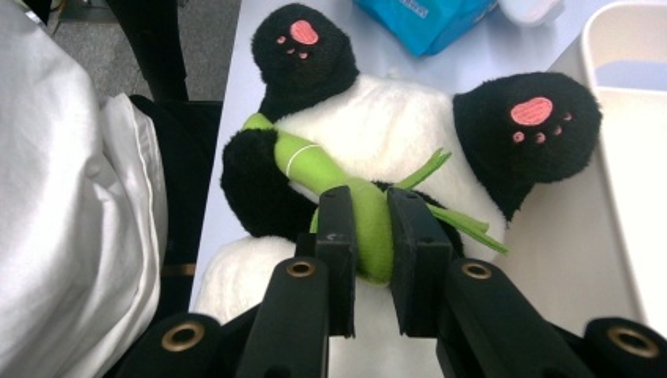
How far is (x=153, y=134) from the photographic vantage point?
1.163 ft

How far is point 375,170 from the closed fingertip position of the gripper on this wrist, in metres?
0.054

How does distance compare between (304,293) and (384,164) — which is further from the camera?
(384,164)

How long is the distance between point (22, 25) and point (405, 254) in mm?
365

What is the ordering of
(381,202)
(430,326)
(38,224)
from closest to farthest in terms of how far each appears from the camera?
(430,326) < (381,202) < (38,224)

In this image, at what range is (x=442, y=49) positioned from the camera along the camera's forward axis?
0.340 meters

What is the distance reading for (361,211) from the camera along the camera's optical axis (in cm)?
10.1

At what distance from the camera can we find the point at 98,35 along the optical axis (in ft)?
3.795

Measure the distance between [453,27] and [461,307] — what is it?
12.08 inches

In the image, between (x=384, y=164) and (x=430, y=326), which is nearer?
(x=430, y=326)

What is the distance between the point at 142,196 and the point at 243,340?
1.021 feet

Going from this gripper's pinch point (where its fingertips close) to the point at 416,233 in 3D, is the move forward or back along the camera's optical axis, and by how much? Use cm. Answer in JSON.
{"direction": "back", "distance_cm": 3.4}

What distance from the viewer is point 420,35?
1.000ft

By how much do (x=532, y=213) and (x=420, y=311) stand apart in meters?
0.160

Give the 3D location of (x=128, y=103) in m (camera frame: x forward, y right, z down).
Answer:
(0.353, -0.213, -0.091)

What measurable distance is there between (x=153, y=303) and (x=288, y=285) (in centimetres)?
31.2

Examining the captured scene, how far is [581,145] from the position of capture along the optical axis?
0.144 m

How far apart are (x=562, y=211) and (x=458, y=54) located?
0.717ft

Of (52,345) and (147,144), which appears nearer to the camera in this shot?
(52,345)

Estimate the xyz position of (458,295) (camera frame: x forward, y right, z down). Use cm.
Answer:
(6.6, 2.4, 2.0)

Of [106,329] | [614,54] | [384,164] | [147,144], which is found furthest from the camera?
[147,144]

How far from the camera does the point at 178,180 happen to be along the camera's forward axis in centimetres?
36.8

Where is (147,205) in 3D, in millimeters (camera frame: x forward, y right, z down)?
(329, -180, 15)

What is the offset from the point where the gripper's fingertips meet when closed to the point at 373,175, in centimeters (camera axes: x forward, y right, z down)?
(4.9, 1.0, -1.5)

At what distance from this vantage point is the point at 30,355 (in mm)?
267

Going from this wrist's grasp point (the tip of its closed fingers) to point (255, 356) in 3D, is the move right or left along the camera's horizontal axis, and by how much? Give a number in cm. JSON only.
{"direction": "left", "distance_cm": 2.0}

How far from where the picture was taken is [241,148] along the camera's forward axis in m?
0.157
